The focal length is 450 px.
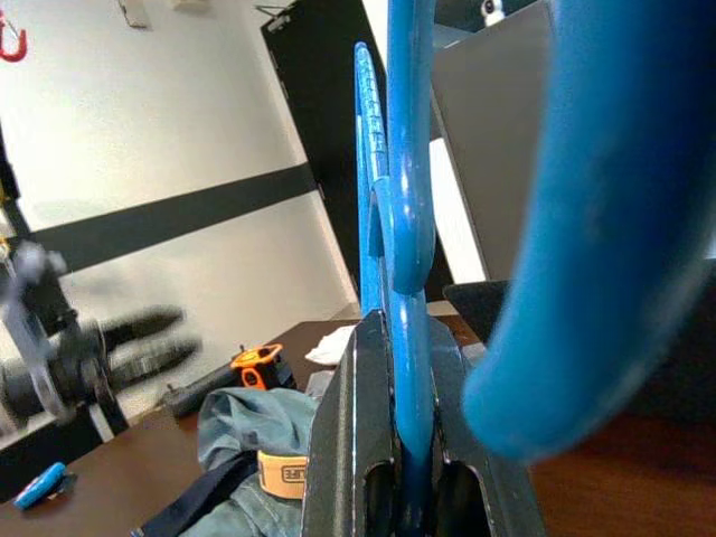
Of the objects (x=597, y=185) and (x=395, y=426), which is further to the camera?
(x=395, y=426)

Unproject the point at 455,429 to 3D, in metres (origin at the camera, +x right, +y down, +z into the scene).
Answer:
(0.014, 0.024, 0.066)

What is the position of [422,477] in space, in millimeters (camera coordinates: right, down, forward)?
(10, 32, 67)

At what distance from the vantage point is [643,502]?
288 millimetres

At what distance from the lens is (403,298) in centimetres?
6.9

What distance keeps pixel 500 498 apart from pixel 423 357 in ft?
0.069

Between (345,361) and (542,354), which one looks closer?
(542,354)

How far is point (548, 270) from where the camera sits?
1.90 inches

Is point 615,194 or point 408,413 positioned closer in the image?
point 615,194

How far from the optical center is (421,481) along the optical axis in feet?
0.220

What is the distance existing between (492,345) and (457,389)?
15 millimetres

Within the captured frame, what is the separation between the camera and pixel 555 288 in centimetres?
4.8

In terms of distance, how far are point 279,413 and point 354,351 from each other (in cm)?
39.3

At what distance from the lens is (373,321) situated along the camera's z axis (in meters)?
0.090

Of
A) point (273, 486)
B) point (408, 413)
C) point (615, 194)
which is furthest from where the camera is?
point (273, 486)

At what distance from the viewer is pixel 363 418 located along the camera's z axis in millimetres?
68

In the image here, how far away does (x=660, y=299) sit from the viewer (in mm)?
49

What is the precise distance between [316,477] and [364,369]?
1.9cm

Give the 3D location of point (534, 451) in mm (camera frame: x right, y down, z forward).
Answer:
(22, 24, 57)

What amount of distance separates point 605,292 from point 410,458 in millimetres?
37

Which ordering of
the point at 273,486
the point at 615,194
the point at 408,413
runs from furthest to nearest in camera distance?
the point at 273,486
the point at 408,413
the point at 615,194

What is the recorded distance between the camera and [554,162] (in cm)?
5.2
